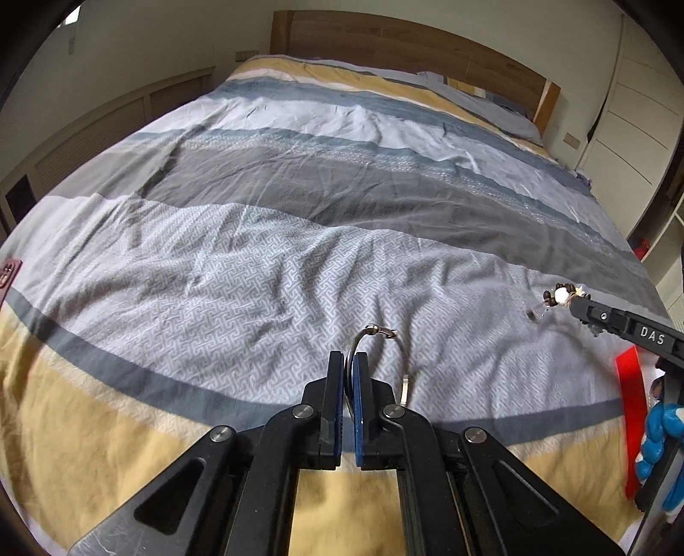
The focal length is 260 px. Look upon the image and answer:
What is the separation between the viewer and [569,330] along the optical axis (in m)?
0.22

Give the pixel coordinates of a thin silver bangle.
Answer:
(380, 331)

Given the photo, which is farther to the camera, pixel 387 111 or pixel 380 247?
pixel 387 111

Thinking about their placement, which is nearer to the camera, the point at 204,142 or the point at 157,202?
the point at 157,202

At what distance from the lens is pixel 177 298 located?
0.17m

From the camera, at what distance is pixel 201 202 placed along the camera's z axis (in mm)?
244

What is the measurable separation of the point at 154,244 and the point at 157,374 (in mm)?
132

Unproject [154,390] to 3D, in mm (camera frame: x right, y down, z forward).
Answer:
(-124, 63, 126)

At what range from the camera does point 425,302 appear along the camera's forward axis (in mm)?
209

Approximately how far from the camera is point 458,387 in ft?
0.55

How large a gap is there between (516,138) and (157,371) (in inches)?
62.75

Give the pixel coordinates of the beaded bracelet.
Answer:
(560, 294)

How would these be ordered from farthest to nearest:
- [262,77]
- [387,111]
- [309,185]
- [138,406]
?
[262,77]
[387,111]
[309,185]
[138,406]

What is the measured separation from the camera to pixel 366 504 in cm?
11.1

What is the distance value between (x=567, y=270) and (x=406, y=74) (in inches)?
49.50

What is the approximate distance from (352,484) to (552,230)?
503 millimetres

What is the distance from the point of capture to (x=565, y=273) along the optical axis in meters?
0.29

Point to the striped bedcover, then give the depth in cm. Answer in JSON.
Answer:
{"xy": [273, 273], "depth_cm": 20.3}

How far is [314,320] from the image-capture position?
18.3cm

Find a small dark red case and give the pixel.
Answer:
(8, 273)

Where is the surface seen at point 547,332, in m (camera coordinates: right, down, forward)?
(0.203, 0.042, 0.210)
